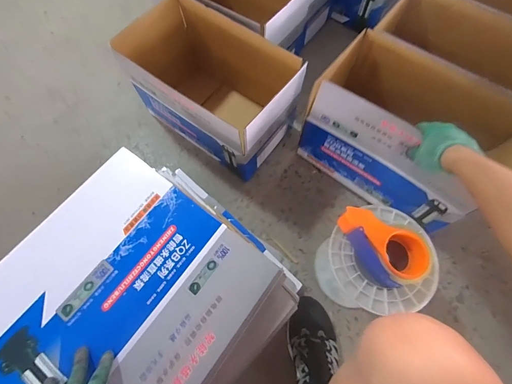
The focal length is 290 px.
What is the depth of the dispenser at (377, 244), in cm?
51.9
